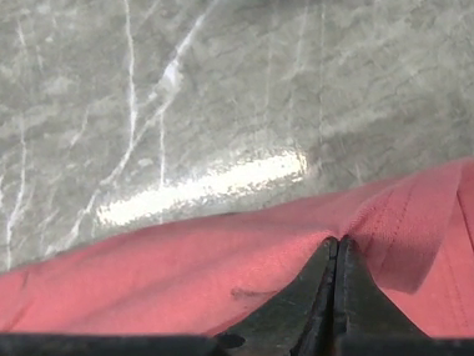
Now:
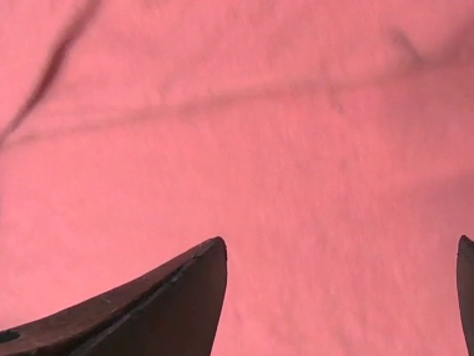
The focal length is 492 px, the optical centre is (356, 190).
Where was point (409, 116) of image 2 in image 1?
hidden
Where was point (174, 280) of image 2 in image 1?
on the gripper
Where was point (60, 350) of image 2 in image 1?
on the gripper
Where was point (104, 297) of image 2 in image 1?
on the gripper
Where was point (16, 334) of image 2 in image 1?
on the gripper
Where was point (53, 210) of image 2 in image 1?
out of view
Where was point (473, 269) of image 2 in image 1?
on the gripper
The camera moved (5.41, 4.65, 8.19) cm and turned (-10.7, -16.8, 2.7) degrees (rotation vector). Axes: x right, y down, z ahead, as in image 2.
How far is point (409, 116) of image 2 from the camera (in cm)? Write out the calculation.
Same point in image 1: hidden, so can't triangulate
Depth ≈ 20.1 cm
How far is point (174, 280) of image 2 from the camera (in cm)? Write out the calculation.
Same point in image 1: it moves with the camera, so can't triangulate
Depth ≈ 10.7 cm
